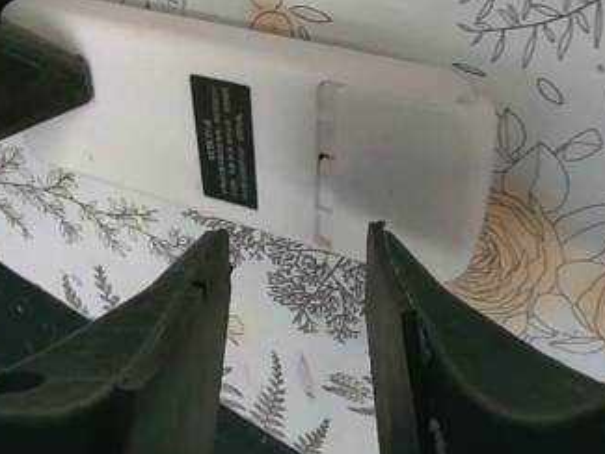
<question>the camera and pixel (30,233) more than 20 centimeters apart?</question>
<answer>yes</answer>
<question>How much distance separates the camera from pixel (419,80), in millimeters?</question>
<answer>approximately 159 millimeters</answer>
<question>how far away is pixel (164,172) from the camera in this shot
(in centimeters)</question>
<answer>approximately 20 centimeters</answer>
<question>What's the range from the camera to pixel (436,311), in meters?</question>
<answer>approximately 0.10 meters</answer>
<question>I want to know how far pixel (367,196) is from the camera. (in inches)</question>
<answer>approximately 7 inches</answer>
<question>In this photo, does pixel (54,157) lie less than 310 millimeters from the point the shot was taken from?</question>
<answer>yes</answer>
